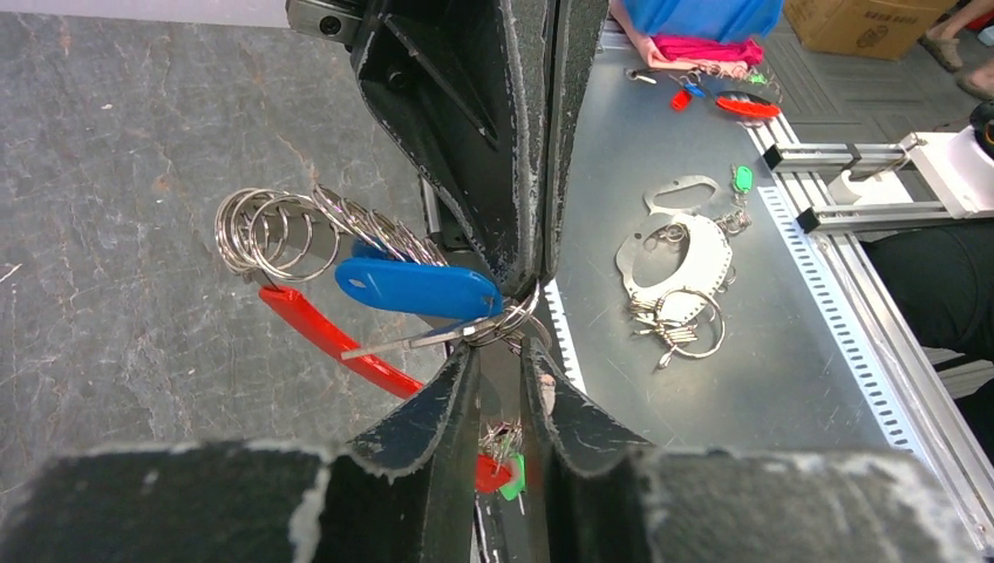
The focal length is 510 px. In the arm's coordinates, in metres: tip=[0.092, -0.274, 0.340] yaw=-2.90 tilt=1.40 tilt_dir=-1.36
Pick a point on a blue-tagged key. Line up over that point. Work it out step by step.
Blue-tagged key: at (447, 292)
Going straight down, the gripper lands at: (498, 346)
Offset right in the picture ≈ -0.017 m
Offset up in the picture ≈ 0.011 m
Picture right, in the arm's axes = (cos(yaw), sin(yaw)) = (cos(-2.90), sin(-2.90)) = (-0.971, -0.239)
Picture up, in the arm's axes = (-sin(yaw), cos(yaw)) = (0.239, -0.971)
Move = offset right × picture right + offset up × picture up = -0.017 × (-0.971, -0.239) + 0.011 × (0.239, -0.971) = (0.019, -0.007) m
Goal = tip + move = (0.092, -0.274) + (0.019, -0.007) = (0.111, -0.281) m
Distance to move = √(0.019² + (-0.007)²) = 0.02025 m
Lined up already (within 0.02 m)? 0.02025 ≥ 0.02, so no
